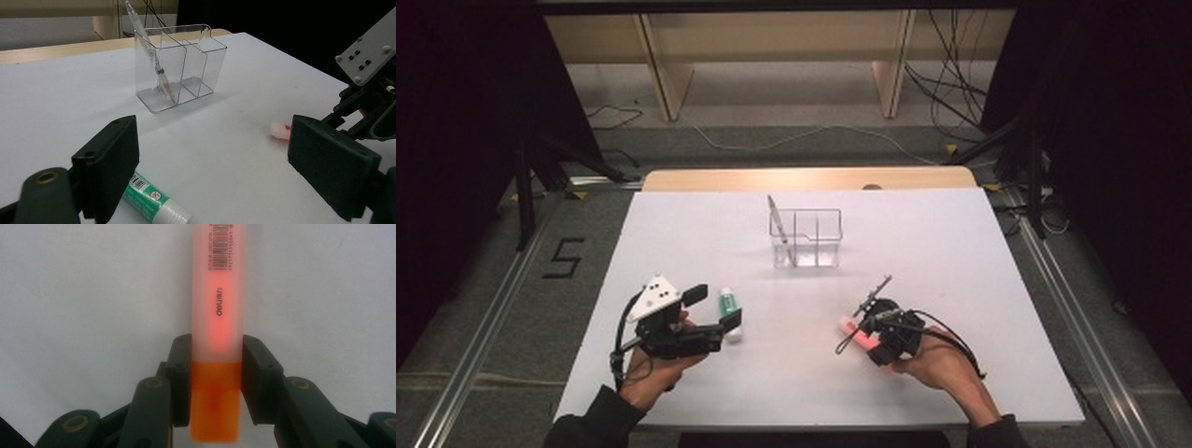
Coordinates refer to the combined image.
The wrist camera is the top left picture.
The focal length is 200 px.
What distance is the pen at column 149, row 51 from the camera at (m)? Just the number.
0.243

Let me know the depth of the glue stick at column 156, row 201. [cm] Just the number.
17.4

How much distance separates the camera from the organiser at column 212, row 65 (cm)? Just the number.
31.2

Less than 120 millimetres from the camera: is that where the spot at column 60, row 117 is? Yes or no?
no

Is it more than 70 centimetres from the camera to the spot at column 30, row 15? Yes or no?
yes

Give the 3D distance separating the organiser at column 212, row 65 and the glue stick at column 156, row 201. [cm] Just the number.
21.0

